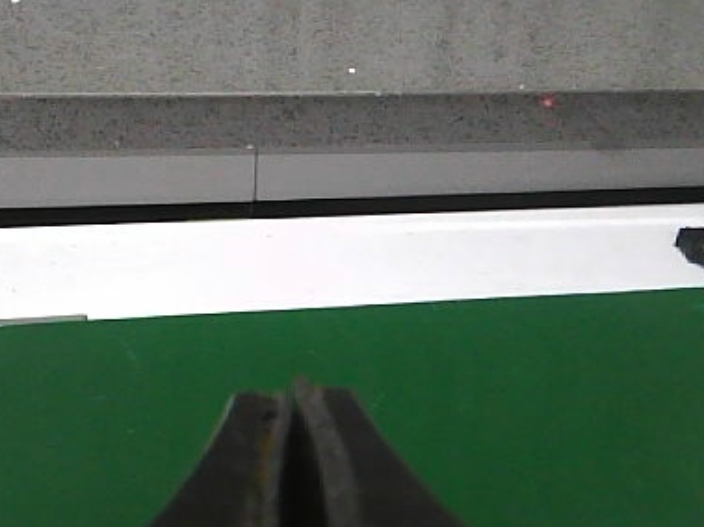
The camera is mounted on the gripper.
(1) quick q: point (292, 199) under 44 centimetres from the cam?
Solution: No
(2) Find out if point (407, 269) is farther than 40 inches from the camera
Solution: No
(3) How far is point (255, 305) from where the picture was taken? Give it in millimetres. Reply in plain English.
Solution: The camera sees point (255, 305) at a depth of 546 millimetres.
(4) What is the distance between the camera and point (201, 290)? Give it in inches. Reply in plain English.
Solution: Point (201, 290) lies at roughly 21.7 inches from the camera.
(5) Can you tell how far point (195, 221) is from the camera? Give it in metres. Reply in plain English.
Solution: In camera coordinates, point (195, 221) has a depth of 0.611 metres.
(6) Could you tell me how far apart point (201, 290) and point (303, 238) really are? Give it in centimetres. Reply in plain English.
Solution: The real-world distance between point (201, 290) and point (303, 238) is approximately 8.8 centimetres.
